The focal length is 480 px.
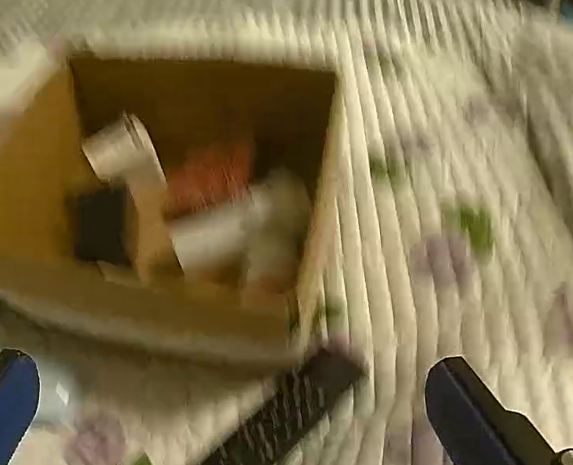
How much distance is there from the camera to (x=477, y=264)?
303mm

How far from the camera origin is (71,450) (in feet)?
0.867

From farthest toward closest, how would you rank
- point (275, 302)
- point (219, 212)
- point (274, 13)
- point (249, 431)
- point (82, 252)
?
point (274, 13) → point (219, 212) → point (82, 252) → point (249, 431) → point (275, 302)

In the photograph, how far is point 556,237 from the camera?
277 mm

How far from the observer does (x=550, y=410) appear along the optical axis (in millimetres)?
200

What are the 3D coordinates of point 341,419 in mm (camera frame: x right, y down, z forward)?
(35, 112, 274)

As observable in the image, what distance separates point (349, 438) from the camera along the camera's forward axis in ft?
0.850

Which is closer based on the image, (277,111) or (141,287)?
(141,287)

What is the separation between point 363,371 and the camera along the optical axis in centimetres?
28.8

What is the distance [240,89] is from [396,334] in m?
0.205

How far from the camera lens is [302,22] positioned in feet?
1.742

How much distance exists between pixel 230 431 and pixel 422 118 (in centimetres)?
30.7

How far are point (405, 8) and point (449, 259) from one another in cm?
40.7

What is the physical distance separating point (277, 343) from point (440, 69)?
355mm

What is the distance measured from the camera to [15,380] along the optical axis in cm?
9.1

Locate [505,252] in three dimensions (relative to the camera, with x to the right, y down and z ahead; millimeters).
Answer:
(145, 14, 296)

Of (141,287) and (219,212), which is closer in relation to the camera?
(141,287)

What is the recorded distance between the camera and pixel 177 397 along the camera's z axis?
0.297 meters

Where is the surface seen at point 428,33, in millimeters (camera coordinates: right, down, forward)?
(179, -241, 539)

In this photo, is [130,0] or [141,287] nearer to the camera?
[141,287]

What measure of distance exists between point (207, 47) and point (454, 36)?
30.1 centimetres

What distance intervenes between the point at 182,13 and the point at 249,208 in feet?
1.128

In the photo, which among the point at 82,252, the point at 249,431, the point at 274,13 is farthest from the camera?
the point at 274,13
